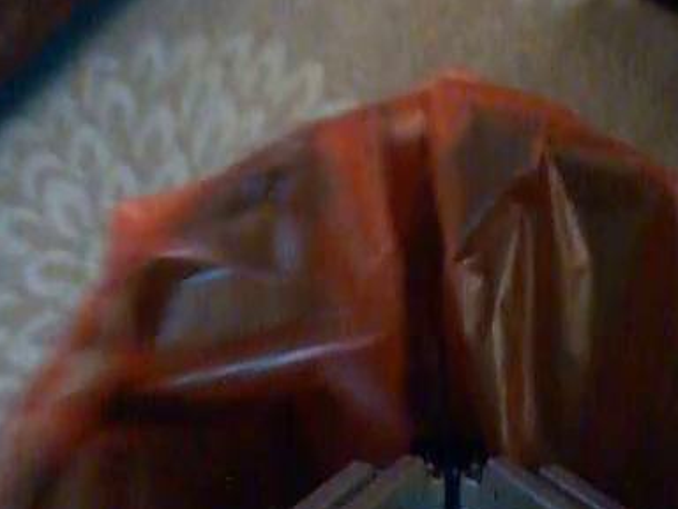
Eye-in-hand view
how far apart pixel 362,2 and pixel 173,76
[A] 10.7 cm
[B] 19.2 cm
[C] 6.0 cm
B
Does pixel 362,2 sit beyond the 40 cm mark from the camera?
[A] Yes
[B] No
A
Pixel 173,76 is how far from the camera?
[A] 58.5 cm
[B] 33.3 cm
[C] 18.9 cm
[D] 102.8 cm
A
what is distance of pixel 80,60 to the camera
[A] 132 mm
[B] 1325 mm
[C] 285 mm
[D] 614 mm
D
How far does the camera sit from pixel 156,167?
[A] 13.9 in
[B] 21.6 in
B
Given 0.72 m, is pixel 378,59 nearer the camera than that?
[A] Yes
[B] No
A
